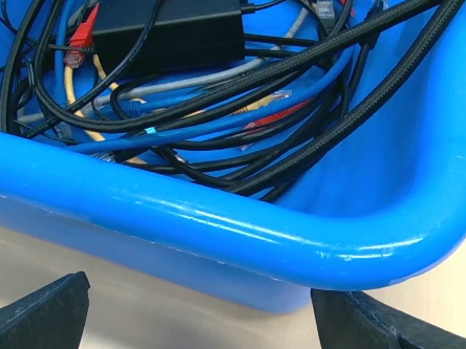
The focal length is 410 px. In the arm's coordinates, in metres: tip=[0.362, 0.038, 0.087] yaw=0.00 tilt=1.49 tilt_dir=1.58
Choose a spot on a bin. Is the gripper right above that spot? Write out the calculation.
Bin: at (192, 215)
Where the gripper would land: (199, 281)
Offset right in the image ≈ 0.004 m
Offset up in the image ≈ -0.010 m, ignoring height (the point only appears above the landing spot because of the viewpoint)
Image right, in the arm's axes = (cos(yaw), sin(yaw)) = (cos(0.00), sin(0.00)) = (1.000, 0.000)
Image up, in the arm's axes = (-sin(yaw), cos(yaw)) = (0.000, 1.000)
Move = offset right × image right + offset up × image up = 0.004 × (1.000, 0.000) + (-0.010) × (0.000, 1.000) = (0.004, -0.010) m
New position = tip + move = (0.362, 0.038) + (0.004, -0.010) = (0.366, 0.028) m
Length of the move = √(0.004² + (-0.010)²) = 0.011 m
Lined up (within 0.02 m)? 0.011 < 0.02, so yes
